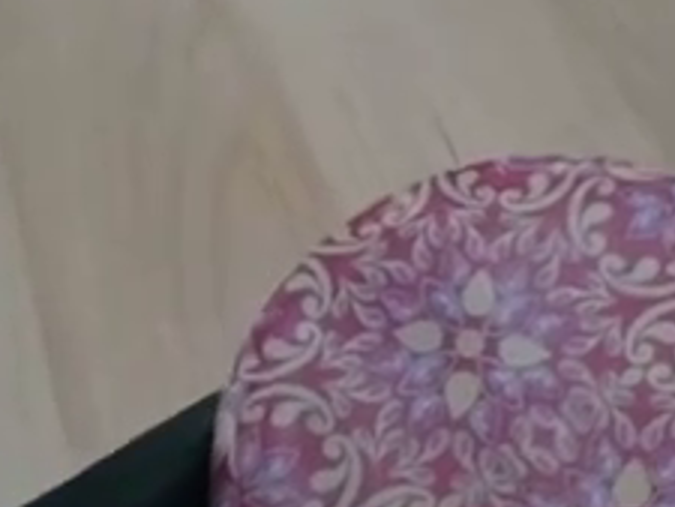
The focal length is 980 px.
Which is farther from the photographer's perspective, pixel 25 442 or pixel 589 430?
pixel 25 442

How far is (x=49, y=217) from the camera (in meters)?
0.160

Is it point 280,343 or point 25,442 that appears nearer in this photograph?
point 280,343

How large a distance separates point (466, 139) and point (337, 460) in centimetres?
7.6

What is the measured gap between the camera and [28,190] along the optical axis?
16.4 centimetres

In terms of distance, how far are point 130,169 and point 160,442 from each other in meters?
0.078

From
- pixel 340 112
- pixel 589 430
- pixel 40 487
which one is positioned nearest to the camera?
pixel 589 430

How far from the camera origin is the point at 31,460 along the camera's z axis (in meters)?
0.138

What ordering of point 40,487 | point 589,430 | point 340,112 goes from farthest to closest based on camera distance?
1. point 340,112
2. point 40,487
3. point 589,430

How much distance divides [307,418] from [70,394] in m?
0.066

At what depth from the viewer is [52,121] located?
17.1 cm

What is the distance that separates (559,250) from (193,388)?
0.066 m

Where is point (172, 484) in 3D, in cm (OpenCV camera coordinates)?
(-1.3, 1.9, 8.2)

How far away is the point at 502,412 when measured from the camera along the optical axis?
0.083 metres

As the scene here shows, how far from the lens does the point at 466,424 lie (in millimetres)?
84

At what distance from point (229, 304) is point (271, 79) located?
0.042 meters

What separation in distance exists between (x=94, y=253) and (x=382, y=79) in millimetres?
53

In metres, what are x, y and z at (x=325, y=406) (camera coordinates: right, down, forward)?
(-0.001, 0.014, 0.087)

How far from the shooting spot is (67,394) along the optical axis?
0.143 metres

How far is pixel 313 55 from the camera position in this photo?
0.165 metres

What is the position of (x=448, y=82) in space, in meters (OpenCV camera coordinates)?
(0.018, -0.027, 0.155)

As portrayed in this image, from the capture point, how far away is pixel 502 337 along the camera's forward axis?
86 millimetres
